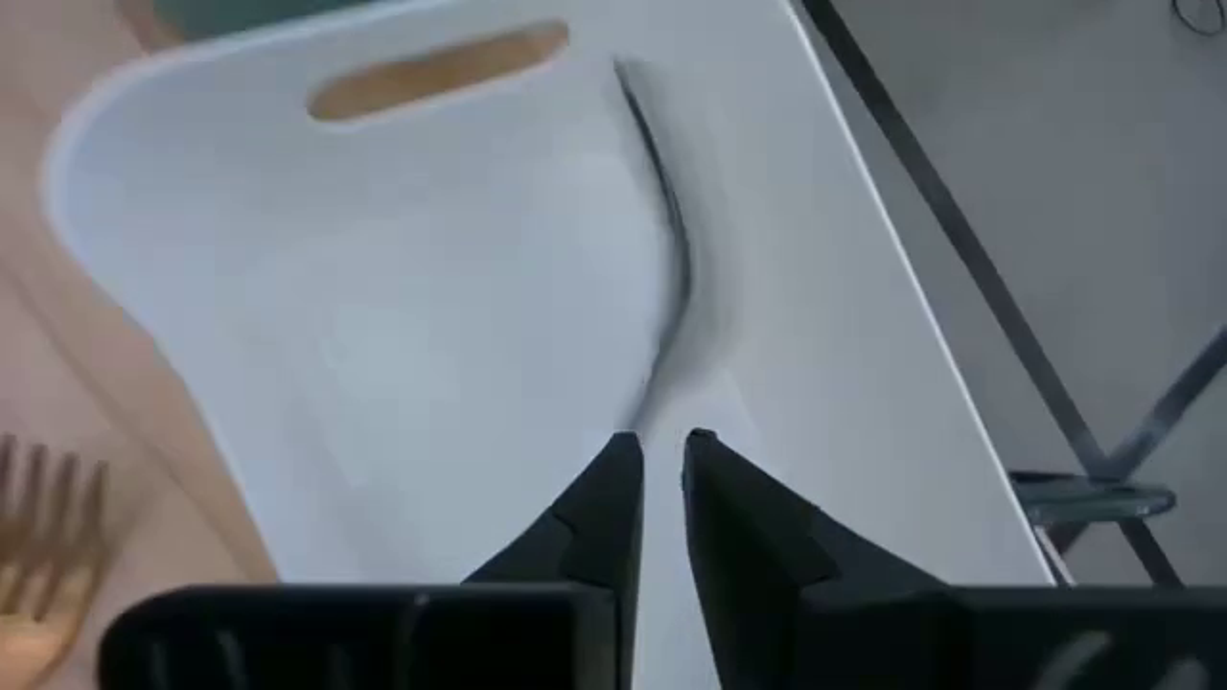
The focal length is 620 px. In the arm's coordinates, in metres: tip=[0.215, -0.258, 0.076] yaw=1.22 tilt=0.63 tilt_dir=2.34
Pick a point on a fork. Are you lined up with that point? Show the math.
Fork: at (52, 543)
Where the gripper would land if lowered vertically: (563, 459)
Offset right in the image: about -0.123 m
Offset up in the image: about -0.022 m
Image right, in the arm's axes = (cos(yaw), sin(yaw)) = (cos(1.22), sin(1.22)) = (0.344, 0.939)
Image up, in the arm's axes = (-sin(yaw), cos(yaw)) = (-0.939, 0.344)
Move = offset right * image right + offset up * image up = -0.123 * (0.344, 0.939) + (-0.022) * (-0.939, 0.344) = (-0.022, -0.123) m
Target = tip + move = (0.215, -0.258) + (-0.022, -0.123) = (0.193, -0.381) m
Length of the move = sqrt((-0.022)^2 + (-0.123)^2) = 0.125 m
Lined up (within 0.02 m)? 0.125 >= 0.02, so no
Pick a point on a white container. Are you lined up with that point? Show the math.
White container: at (386, 271)
Where the gripper would land if lowered vertically: (563, 459)
Offset right in the image: about -0.053 m
Offset up in the image: about 0.051 m
Image right, in the arm's axes = (cos(yaw), sin(yaw)) = (cos(1.22), sin(1.22)) = (0.344, 0.939)
Image up, in the arm's axes = (-sin(yaw), cos(yaw)) = (-0.939, 0.344)
Move = offset right * image right + offset up * image up = -0.053 * (0.344, 0.939) + 0.051 * (-0.939, 0.344) = (-0.066, -0.032) m
Target = tip + move = (0.215, -0.258) + (-0.066, -0.032) = (0.149, -0.290) m
Length of the move = sqrt((-0.066)^2 + (-0.032)^2) = 0.073 m
Lined up (within 0.02 m)? 0.073 >= 0.02, so no
